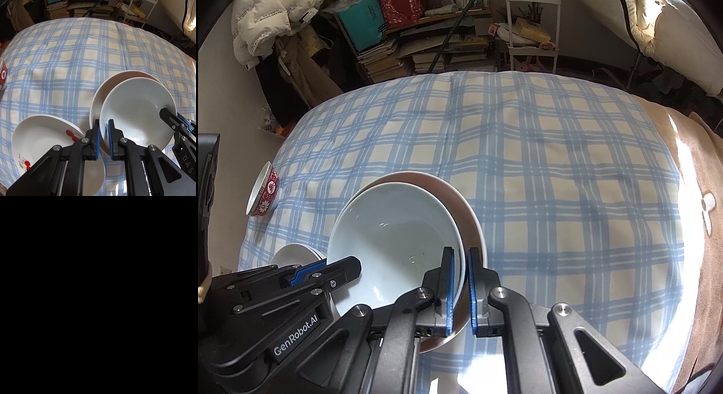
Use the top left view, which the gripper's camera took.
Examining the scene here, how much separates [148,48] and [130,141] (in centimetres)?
25.6

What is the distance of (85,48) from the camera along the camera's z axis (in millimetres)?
191

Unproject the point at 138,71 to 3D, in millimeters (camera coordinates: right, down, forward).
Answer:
(57, -39, 121)

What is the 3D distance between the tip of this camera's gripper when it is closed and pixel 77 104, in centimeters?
6.0

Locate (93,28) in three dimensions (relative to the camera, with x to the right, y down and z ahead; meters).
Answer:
(-0.017, -0.205, 0.218)

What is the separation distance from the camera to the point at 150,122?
0.428 ft

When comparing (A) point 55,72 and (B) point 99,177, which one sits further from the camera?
(A) point 55,72

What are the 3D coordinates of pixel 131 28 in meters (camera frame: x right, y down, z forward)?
(0.112, -0.245, 0.241)

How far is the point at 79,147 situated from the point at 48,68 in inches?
6.77

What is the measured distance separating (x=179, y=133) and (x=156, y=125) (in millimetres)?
55

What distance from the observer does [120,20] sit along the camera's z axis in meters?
0.71

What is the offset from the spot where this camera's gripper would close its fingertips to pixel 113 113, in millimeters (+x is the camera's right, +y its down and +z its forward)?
(12, -13, 0)

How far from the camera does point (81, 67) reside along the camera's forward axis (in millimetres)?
176

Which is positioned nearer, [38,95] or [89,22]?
[38,95]

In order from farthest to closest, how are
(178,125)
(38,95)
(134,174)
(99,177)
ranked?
(38,95)
(99,177)
(178,125)
(134,174)

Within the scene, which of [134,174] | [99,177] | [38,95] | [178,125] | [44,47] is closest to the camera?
[134,174]

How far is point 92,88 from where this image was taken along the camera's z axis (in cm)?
17.0

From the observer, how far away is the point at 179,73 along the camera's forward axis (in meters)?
0.21

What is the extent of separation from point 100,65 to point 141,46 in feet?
0.47

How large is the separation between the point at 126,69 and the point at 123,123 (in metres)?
0.12

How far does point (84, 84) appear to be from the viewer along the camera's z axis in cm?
16.9

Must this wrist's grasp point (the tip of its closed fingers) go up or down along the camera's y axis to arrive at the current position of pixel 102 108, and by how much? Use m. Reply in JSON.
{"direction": "up", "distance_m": 0.023}

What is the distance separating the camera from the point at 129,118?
0.14 metres

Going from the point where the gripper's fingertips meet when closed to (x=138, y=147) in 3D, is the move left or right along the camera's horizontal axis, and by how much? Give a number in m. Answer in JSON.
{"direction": "right", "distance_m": 0.024}

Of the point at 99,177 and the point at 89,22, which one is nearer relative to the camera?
the point at 99,177

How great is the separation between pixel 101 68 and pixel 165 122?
15.1cm

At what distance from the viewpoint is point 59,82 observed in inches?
6.54
